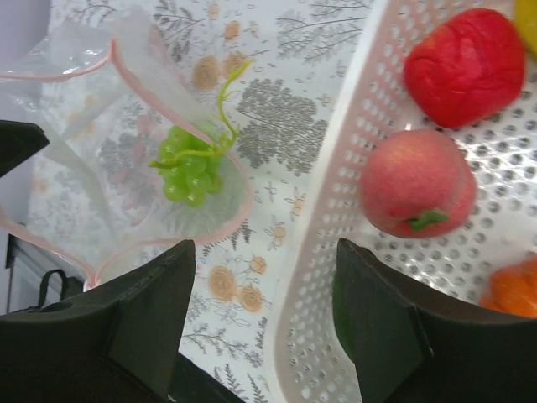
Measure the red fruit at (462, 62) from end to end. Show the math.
Actual span ~ 6.1 cm
Opposite edges: (440, 25), (493, 112)
Span in the image = sqrt((493 - 440)**2 + (112 - 25)**2) = 102 px
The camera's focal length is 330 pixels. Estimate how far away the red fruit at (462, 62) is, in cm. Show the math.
Depth = focal length * actual span / span in the image = 330 * 6.1 / 102 = 19.7 cm
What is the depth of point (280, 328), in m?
0.24
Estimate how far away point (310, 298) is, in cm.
25.9
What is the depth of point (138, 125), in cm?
43.6
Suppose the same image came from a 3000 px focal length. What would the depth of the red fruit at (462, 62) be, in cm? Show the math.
Depth = focal length * actual span / span in the image = 3000 * 6.1 / 102 = 179.4 cm
